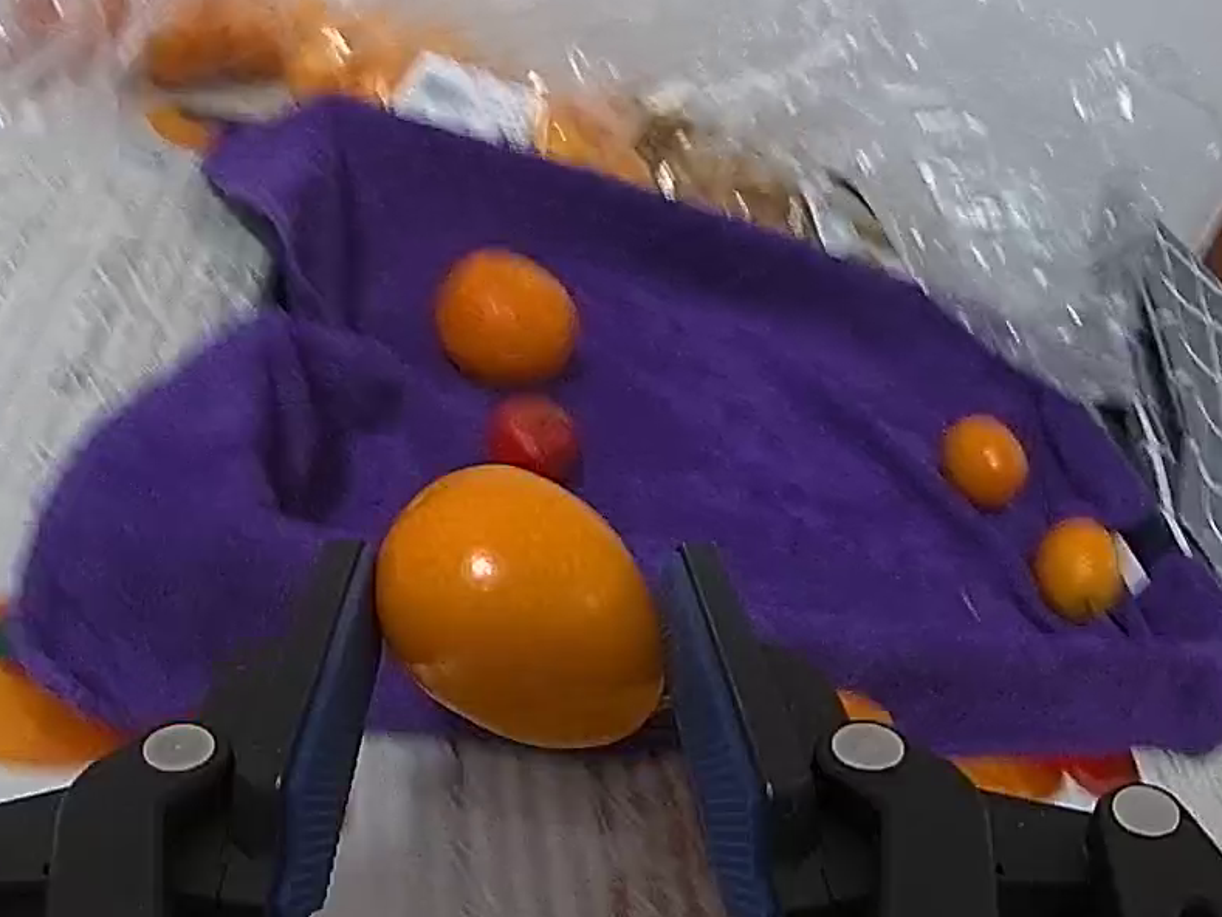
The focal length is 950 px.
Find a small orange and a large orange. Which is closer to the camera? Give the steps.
Small orange: at (504, 315), depth ≈ 26.3 cm
Large orange: at (513, 601), depth ≈ 11.0 cm
Depths: 11.0 < 26.3
Closer: large orange
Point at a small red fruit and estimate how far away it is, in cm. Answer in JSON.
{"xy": [530, 434], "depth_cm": 23.6}
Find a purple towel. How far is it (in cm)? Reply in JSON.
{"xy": [762, 398], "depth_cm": 32.9}
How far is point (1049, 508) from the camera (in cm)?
33.4
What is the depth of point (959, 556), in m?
0.288
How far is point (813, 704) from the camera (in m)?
0.086
